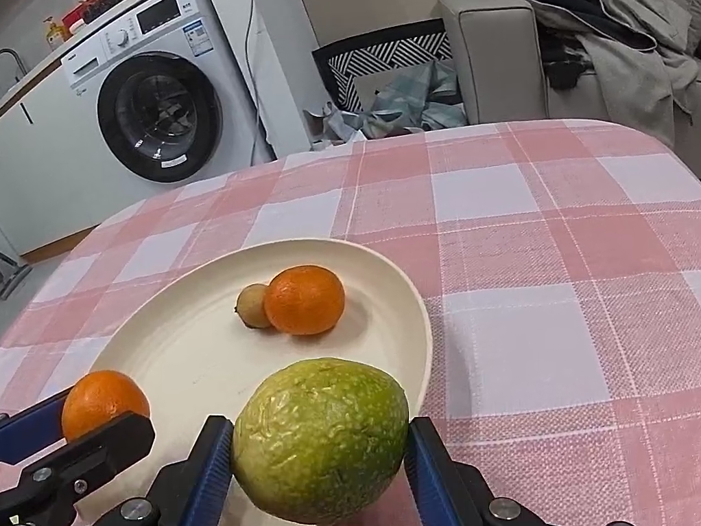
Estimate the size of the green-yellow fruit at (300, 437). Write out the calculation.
Real size ≈ 4.5 cm
Opposite edges: (235, 426), (403, 455)
Size in the image = √((403 - 235)² + (455 - 426)²) = 170 px
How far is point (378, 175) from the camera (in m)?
0.343
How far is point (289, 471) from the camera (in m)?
0.095
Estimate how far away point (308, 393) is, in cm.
10.2
